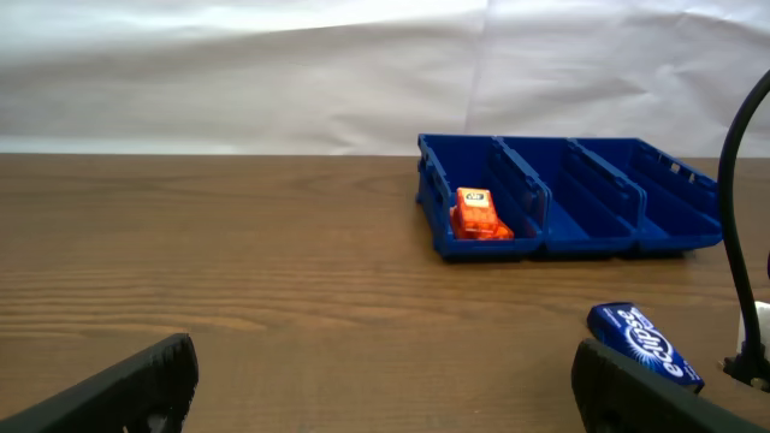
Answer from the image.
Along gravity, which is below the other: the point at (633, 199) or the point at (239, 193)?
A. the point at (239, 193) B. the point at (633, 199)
A
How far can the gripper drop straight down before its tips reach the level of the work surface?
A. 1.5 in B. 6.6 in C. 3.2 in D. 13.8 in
B
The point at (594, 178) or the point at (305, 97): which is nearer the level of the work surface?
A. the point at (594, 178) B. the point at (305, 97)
A
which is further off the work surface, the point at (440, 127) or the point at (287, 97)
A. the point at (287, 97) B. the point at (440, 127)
A
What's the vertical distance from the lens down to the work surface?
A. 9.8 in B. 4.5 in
A
